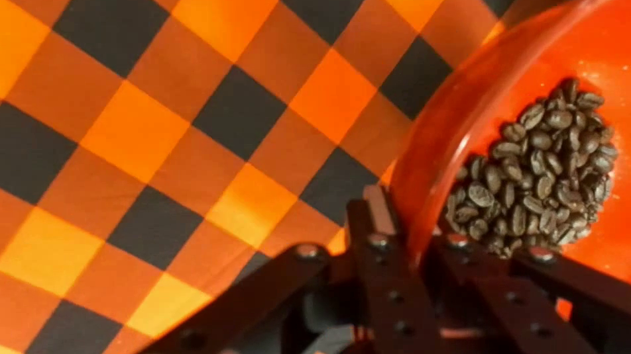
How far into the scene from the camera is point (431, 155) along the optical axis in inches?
5.41

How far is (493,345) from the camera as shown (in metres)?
0.097

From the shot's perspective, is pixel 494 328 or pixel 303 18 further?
pixel 303 18

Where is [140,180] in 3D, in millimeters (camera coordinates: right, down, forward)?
(-95, 2, 261)

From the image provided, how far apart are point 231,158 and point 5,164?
11.3cm

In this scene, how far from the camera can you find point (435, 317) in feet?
0.312

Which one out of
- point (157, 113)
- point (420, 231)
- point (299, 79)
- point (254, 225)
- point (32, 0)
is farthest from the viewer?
point (254, 225)

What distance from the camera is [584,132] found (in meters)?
0.218

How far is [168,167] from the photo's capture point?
26.4cm

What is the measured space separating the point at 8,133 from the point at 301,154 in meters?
0.152

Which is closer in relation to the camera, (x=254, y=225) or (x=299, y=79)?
(x=299, y=79)

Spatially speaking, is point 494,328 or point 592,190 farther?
point 592,190

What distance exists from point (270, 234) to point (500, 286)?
8.17 inches

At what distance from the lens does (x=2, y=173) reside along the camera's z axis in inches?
9.29

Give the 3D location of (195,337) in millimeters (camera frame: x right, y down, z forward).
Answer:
(-22, 30, 91)

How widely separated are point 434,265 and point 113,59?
185 millimetres

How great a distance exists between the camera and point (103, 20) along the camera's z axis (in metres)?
0.227

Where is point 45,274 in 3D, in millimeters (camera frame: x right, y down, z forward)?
(-148, 54, 262)

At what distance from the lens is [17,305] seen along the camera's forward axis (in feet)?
0.863

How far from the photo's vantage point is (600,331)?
0.370 feet

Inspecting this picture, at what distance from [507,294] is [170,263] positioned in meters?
0.224

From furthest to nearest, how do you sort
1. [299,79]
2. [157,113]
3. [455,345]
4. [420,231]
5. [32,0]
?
[299,79] > [157,113] > [32,0] > [420,231] > [455,345]

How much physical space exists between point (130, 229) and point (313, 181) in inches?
4.32
